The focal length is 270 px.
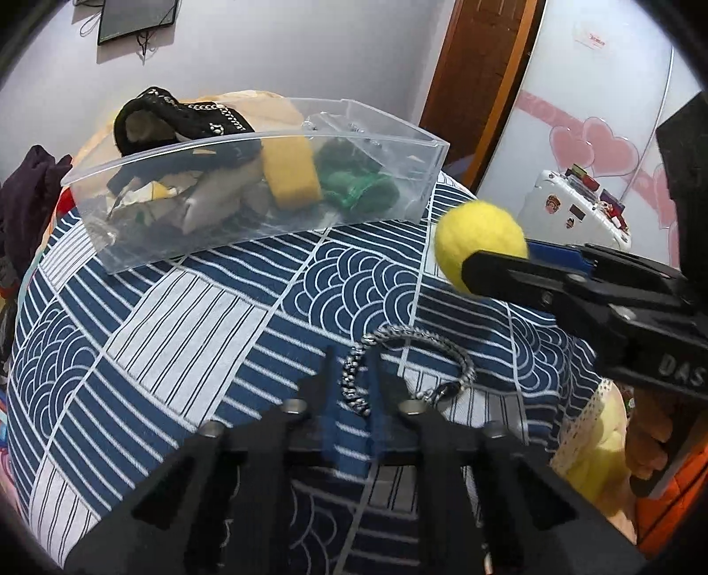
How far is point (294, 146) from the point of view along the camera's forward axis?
13.2 centimetres

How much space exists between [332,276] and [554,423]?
0.545 feet

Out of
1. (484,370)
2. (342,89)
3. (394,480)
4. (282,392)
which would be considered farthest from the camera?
(342,89)

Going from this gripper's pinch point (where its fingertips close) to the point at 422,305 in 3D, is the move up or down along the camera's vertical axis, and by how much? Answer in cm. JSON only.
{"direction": "up", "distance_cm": 2.3}

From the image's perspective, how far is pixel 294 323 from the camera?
0.14 meters

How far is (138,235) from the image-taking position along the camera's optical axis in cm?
11.9

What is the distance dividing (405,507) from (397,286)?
12.5 cm

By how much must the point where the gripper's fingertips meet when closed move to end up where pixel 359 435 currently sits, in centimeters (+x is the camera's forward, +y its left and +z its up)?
(-2.7, -0.2, -2.9)

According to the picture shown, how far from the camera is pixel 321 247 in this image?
18.2cm

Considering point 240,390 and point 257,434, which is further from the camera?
point 240,390

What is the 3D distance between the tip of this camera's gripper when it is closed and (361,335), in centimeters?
1.4

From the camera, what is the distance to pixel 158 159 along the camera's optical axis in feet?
0.32

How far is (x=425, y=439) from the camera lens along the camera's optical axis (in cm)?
6.5

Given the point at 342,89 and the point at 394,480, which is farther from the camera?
the point at 342,89

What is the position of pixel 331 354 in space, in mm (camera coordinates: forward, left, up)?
(118, 10, -30)

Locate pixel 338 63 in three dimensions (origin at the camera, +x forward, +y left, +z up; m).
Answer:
(1.282, 0.104, 1.401)

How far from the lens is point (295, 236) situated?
0.600 ft

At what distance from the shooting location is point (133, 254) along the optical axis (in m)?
0.12

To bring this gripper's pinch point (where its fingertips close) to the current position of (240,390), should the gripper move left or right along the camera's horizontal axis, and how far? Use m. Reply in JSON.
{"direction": "left", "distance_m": 0.050}

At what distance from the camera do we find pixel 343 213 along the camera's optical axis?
19.0 cm

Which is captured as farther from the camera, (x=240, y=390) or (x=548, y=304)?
(x=240, y=390)

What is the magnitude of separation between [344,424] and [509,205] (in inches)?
52.61

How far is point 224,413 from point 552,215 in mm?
862

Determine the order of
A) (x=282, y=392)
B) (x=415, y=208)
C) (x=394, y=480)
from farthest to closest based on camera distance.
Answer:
(x=415, y=208)
(x=282, y=392)
(x=394, y=480)

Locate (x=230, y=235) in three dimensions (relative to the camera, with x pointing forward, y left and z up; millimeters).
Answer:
(156, 78, 32)

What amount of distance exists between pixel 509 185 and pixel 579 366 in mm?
1211

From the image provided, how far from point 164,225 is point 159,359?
0.07 meters
